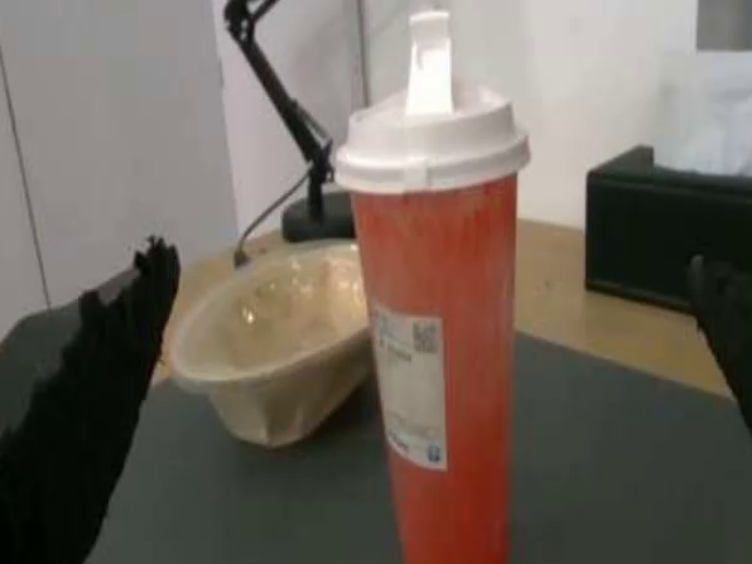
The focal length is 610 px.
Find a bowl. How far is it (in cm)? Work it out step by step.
Pixel: (274, 342)
Edge pixels: (230, 278), (348, 393)
Apparent size = sqrt((348 - 230)**2 + (393 - 278)**2) = 165 px
True size ~ 13.2 cm
Depth = focal length * true size / apparent size = 610 * 13.2 / 165 = 48.8 cm
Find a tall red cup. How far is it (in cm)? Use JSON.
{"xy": [429, 178], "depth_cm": 24.6}
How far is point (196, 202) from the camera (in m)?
1.275
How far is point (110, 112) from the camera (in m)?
1.129
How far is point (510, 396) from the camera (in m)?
0.299
